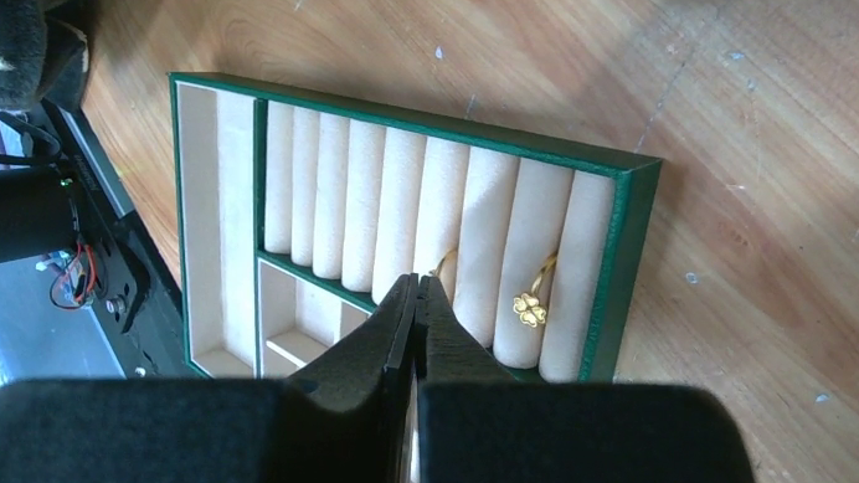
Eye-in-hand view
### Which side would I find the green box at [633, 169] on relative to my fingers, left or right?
Right

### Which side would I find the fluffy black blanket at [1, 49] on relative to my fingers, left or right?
Left

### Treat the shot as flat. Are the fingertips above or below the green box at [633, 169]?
Below

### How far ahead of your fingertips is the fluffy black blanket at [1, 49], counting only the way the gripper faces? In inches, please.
4.8in

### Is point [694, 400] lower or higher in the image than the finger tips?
Lower

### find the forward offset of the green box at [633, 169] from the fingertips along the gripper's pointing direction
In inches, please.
0.3in

